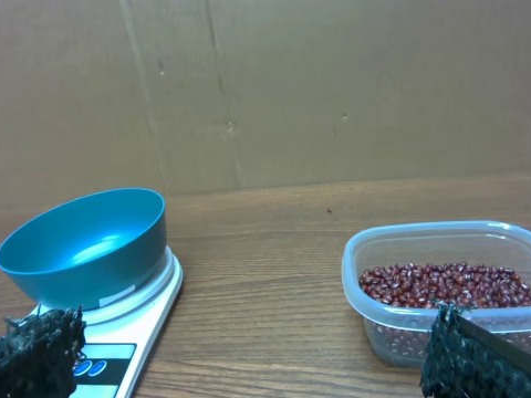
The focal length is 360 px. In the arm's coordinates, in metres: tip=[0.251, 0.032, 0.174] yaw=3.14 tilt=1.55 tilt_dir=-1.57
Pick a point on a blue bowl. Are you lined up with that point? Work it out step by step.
Blue bowl: pixel (68, 247)
Going straight down, the gripper lands: below the image
Error right in the image: about -0.250 m
Error up in the image: about 0.289 m
Image right, in the arm's axes = (cos(yaw), sin(yaw)) = (cos(3.14), sin(3.14)) = (-1.000, 0.002)
Image up, in the arm's axes = (-sin(yaw), cos(yaw)) = (-0.002, -1.000)
Move = error right * image right + error up * image up = -0.250 * (-1.000, 0.002) + 0.289 * (-0.002, -1.000) = (0.249, -0.289) m
New position = tip + move = (0.251, 0.032) + (0.249, -0.289) = (0.500, -0.257) m
Length of the move = sqrt(0.249^2 + (-0.289)^2) = 0.381 m
Lined up (within 0.02 m)? 0.381 >= 0.02, so no
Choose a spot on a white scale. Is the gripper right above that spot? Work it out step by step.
White scale: pixel (124, 324)
Going straight down, the gripper lands: below the image
Error right in the image: about -0.153 m
Error up in the image: about 0.185 m
Image right, in the arm's axes = (cos(yaw), sin(yaw)) = (cos(3.14), sin(3.14)) = (-1.000, 0.002)
Image up, in the arm's axes = (-sin(yaw), cos(yaw)) = (-0.002, -1.000)
Move = error right * image right + error up * image up = -0.153 * (-1.000, 0.002) + 0.185 * (-0.002, -1.000) = (0.153, -0.185) m
New position = tip + move = (0.251, 0.032) + (0.153, -0.185) = (0.404, -0.153) m
Length of the move = sqrt(0.153^2 + (-0.185)^2) = 0.240 m
Lined up (within 0.02 m)? 0.240 >= 0.02, so no
